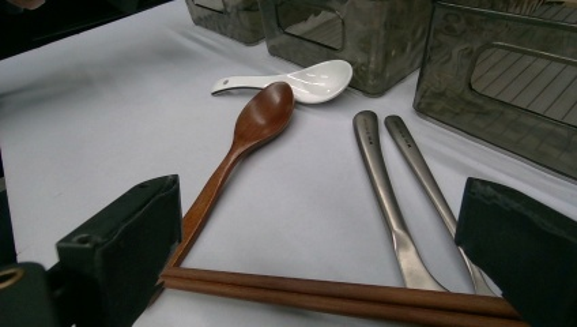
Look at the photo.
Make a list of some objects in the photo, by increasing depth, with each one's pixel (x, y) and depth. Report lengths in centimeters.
- silver metal utensil: [414, 271]; 13.7 cm
- silver metal utensil: [396, 127]; 20.5 cm
- translucent gray plastic bin: [383, 41]; 20.7 cm
- brown wooden spoon: [270, 111]; 22.0 cm
- translucent gray plastic bin: [502, 75]; 22.9 cm
- white ceramic spoon: [319, 83]; 23.9 cm
- translucent gray plastic bin: [241, 21]; 32.7 cm

